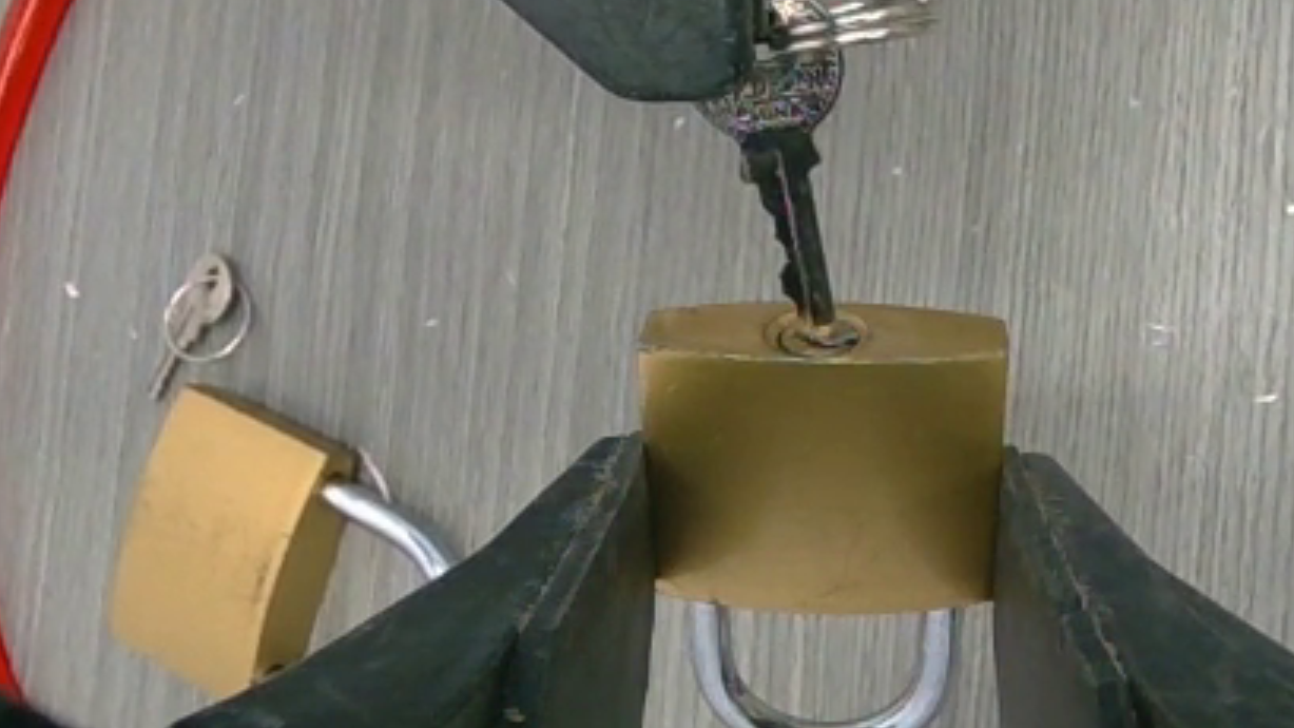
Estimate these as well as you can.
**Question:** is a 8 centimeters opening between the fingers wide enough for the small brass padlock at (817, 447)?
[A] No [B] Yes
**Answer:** B

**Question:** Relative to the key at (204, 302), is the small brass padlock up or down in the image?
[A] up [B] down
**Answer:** B

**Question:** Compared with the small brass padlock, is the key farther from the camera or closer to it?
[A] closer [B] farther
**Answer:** B

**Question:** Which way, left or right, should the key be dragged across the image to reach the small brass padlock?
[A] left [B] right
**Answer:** B

